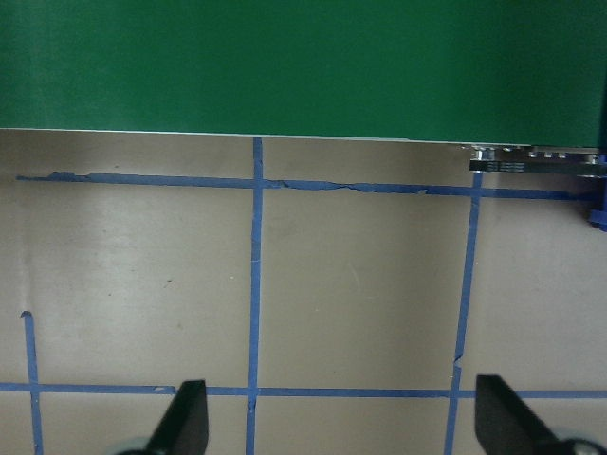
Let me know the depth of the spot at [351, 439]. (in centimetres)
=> Maybe 52.0 cm.
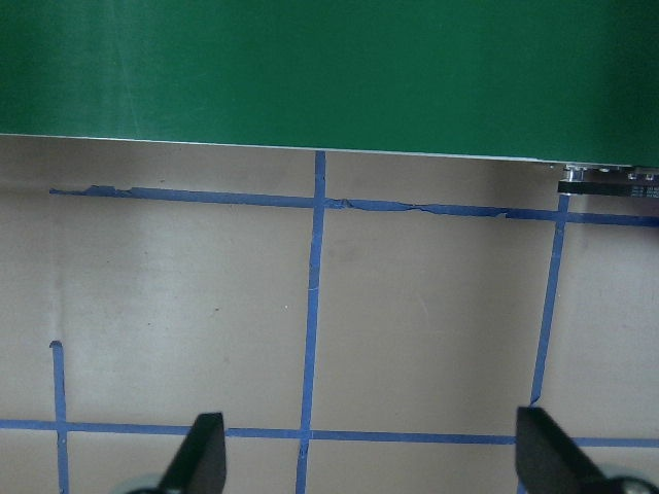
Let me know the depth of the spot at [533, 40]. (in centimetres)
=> Maybe 37.0 cm.
